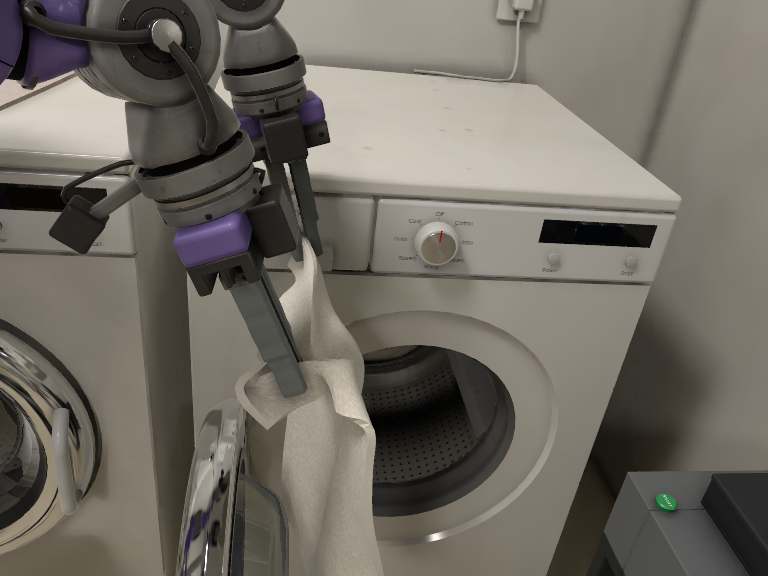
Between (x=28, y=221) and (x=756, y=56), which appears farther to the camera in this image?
(x=756, y=56)

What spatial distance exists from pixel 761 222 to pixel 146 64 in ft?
3.473

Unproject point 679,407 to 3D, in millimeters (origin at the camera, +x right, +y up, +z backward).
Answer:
(578, -234, -1284)

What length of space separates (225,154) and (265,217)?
4.6 cm

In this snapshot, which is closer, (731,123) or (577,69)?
(731,123)

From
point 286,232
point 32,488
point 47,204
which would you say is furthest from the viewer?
point 32,488

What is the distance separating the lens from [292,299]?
0.585 meters

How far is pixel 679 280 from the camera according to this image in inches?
51.12

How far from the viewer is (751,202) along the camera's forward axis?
1.107 m

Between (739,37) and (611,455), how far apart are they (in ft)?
3.019

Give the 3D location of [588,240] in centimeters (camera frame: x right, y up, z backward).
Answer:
(25.6, 5.9, -82.1)

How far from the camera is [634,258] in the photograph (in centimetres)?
83.9

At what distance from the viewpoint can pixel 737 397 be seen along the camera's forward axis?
1.124m

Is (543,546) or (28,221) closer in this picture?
(28,221)

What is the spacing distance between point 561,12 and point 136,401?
1031mm

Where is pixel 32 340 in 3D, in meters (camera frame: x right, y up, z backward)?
(-0.448, -0.067, -0.838)

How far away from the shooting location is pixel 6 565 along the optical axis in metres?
1.028

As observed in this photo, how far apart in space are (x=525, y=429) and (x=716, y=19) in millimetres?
844

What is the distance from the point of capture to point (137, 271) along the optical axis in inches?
31.46

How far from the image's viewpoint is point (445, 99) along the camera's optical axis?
1.108 meters

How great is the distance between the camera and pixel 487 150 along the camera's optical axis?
0.888m

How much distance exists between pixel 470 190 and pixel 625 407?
0.923 metres

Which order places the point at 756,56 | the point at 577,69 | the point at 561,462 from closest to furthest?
1. the point at 561,462
2. the point at 756,56
3. the point at 577,69
